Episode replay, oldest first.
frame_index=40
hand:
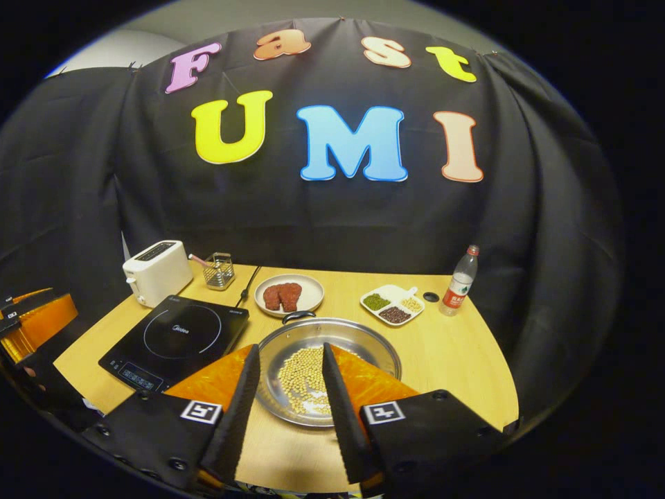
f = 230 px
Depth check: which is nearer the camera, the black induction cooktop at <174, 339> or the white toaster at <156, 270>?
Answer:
Comparing how far the black induction cooktop at <174, 339> and the white toaster at <156, 270> are from the camera, the nearer is the black induction cooktop.
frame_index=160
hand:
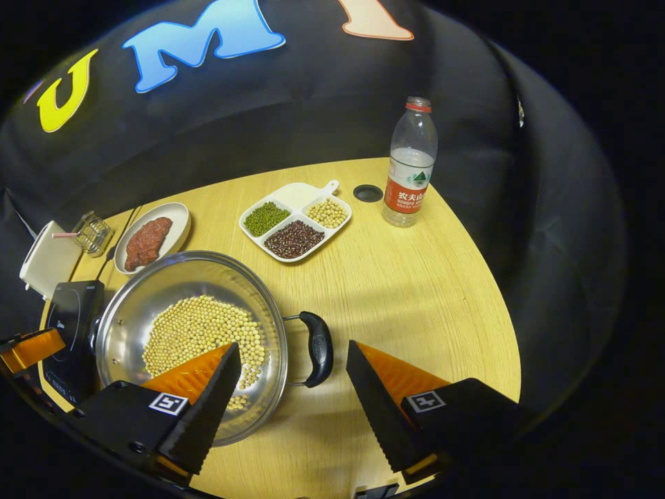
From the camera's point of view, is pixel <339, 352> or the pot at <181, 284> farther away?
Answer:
Ranking the pot at <181, 284> and pixel <339, 352> by depth, the farther comes out as the pot at <181, 284>.
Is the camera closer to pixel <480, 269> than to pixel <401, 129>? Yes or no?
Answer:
no
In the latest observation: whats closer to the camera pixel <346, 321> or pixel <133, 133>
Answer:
In the depth comparison of pixel <346, 321> and pixel <133, 133>, the closer one is pixel <346, 321>.
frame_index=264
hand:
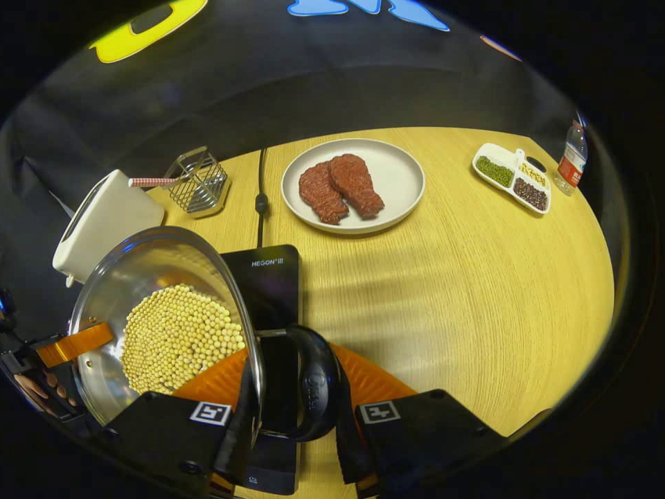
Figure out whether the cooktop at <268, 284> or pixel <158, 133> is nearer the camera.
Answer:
Between pixel <158, 133> and the cooktop at <268, 284>, the lens is nearest to the cooktop at <268, 284>.
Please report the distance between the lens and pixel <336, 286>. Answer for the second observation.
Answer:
Pixel <336, 286> sits 0.285 meters from the camera.
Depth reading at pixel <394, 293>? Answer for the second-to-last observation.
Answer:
From the lens, pixel <394, 293> is about 0.273 meters away.
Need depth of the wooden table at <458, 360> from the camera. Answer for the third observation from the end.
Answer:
The distance from the camera to the wooden table at <458, 360> is 0.405 meters.
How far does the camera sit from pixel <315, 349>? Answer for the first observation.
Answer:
The estimated depth of pixel <315, 349> from the camera is 0.424 meters.
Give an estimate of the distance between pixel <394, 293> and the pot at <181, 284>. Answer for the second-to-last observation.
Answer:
distance from pixel <394, 293> to the pot at <181, 284> is roughly 0.295 meters
